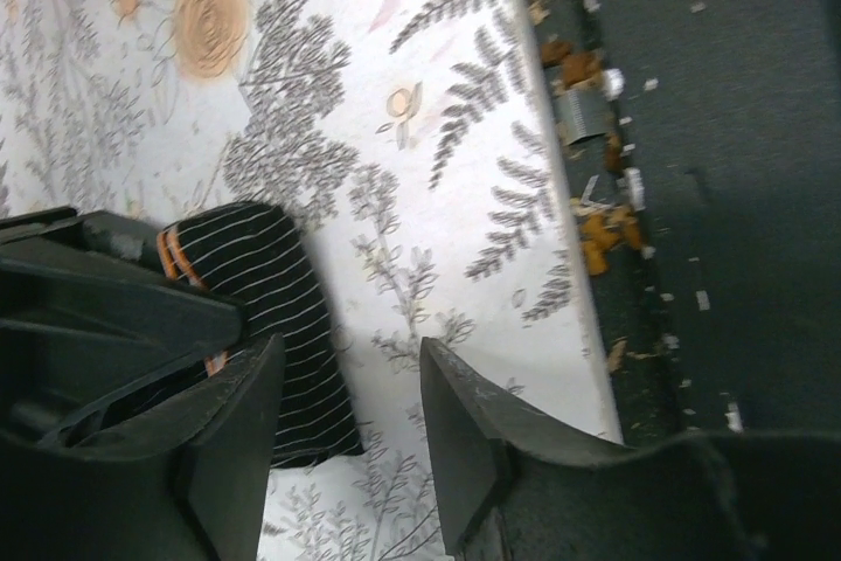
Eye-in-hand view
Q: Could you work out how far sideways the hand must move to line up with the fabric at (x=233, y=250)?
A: 1.5 inches to the left
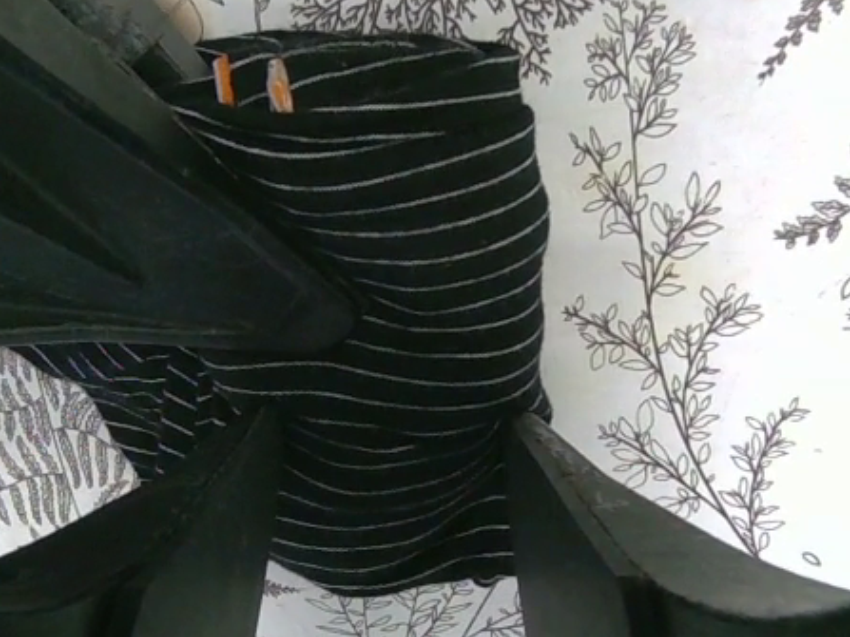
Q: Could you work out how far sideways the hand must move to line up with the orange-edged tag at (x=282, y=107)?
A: 0.6 inches to the left
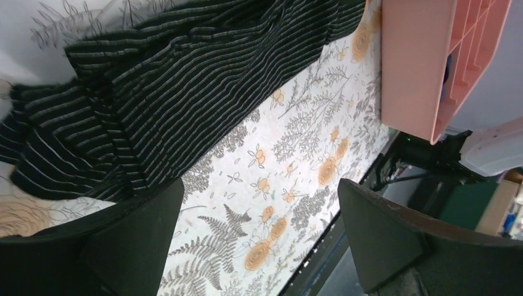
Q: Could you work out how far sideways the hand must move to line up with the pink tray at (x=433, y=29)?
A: 7.8 inches to the right
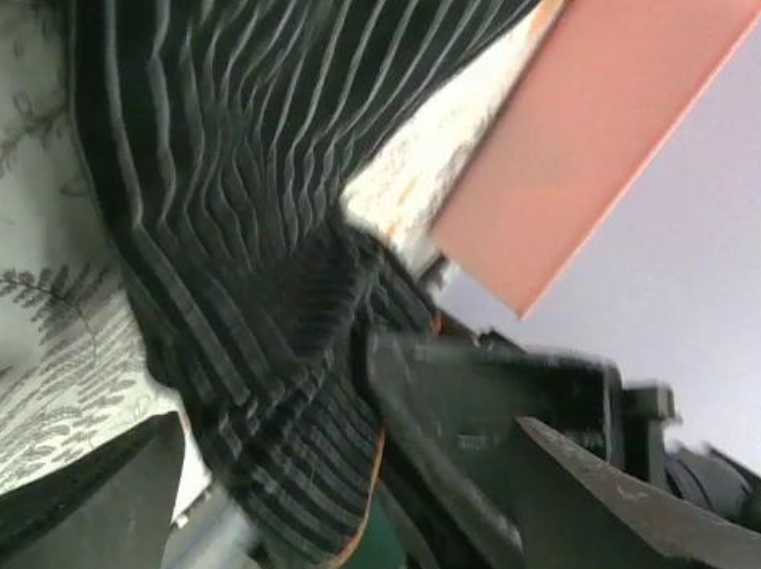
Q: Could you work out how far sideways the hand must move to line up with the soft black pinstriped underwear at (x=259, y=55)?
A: 0.5 inches to the left
